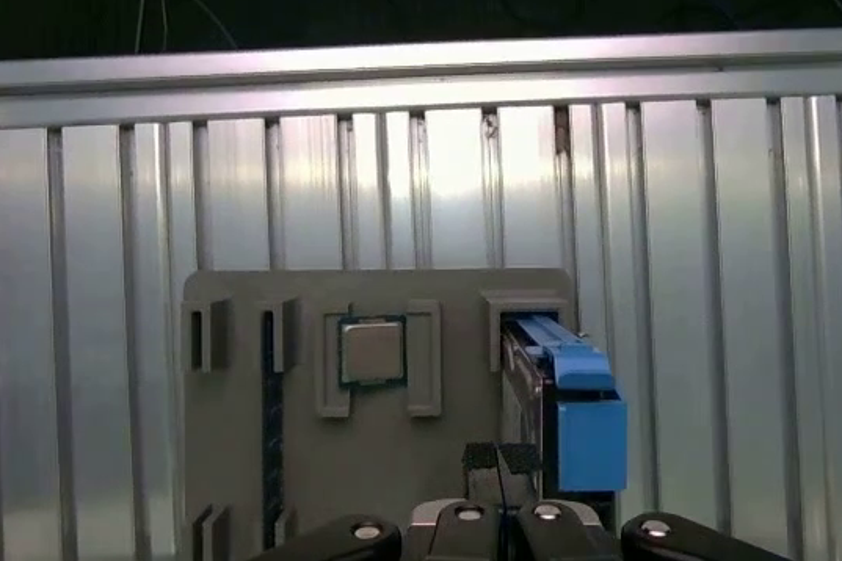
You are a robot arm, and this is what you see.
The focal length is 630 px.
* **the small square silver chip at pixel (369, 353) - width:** 3.1 centimeters
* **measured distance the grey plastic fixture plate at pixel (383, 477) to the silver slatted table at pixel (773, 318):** 23.3 centimeters
